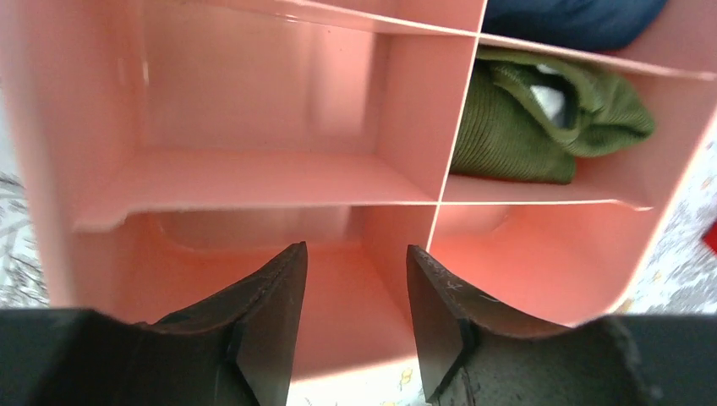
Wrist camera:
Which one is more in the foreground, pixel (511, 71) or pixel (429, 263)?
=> pixel (429, 263)
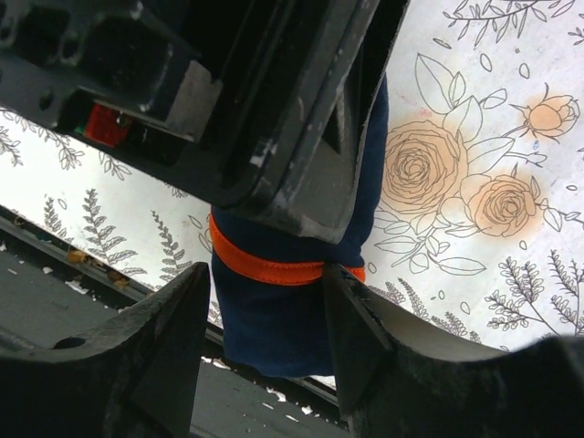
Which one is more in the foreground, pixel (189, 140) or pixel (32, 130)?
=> pixel (189, 140)
